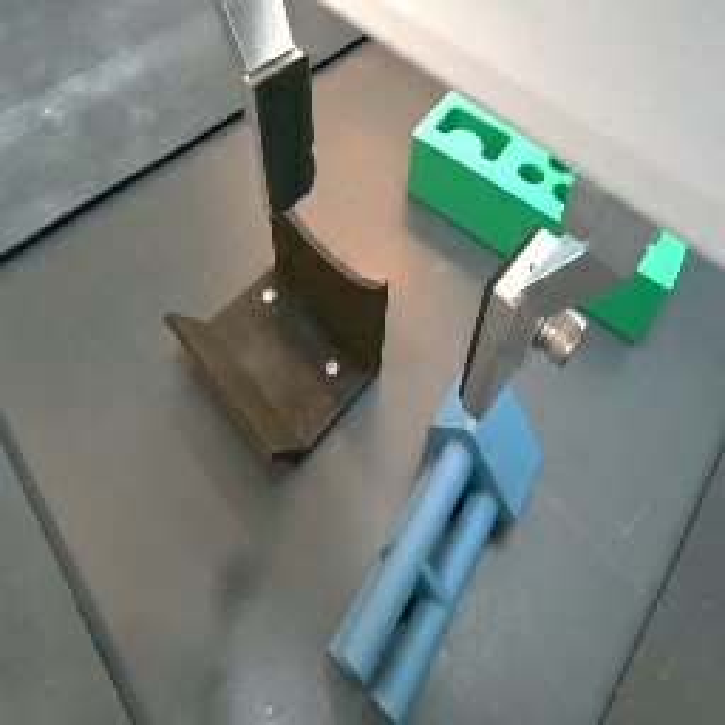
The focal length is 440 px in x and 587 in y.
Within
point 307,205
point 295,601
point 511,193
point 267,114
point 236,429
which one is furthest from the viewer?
point 307,205

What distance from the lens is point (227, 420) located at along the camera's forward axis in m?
0.32

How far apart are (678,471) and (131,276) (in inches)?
17.45

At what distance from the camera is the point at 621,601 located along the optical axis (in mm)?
270

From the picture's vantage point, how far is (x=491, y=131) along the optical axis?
0.41m

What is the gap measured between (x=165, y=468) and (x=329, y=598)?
0.431 ft

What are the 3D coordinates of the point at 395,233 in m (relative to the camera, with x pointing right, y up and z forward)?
(0.038, 0.090, 0.412)

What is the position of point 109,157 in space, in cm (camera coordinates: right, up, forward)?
(-23.5, 14.8, 41.9)

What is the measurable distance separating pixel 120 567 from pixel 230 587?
71 mm

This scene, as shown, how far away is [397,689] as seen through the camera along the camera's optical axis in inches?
8.80

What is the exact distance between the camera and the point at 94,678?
23.4 centimetres

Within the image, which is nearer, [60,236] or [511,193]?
[511,193]

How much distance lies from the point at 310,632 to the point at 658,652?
0.20 meters

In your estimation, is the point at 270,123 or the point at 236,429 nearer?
the point at 270,123

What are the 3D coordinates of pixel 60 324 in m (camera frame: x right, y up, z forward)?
(-0.239, 0.023, 0.356)

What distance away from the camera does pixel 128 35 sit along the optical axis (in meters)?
0.43

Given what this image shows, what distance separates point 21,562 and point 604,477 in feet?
1.22

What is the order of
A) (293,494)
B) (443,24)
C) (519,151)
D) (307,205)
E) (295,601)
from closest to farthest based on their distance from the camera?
(443,24) < (295,601) < (293,494) < (519,151) < (307,205)

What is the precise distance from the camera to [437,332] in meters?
0.36

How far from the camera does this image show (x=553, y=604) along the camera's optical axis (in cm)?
26.9

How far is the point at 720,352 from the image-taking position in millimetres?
359

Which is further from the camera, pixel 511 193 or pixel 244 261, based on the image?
pixel 244 261

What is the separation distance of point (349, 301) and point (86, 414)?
0.663 ft
